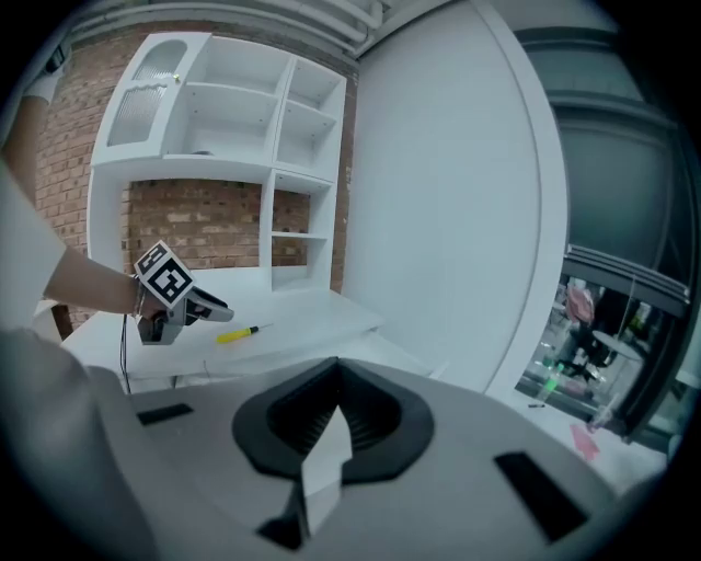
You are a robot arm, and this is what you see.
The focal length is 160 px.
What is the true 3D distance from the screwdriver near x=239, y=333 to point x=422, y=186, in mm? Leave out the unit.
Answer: 863
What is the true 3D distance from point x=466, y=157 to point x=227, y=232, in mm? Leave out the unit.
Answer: 1103
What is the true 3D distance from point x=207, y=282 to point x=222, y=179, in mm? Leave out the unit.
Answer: 477
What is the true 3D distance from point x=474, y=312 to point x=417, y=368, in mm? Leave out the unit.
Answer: 345
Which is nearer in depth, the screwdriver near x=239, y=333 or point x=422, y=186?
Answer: screwdriver near x=239, y=333
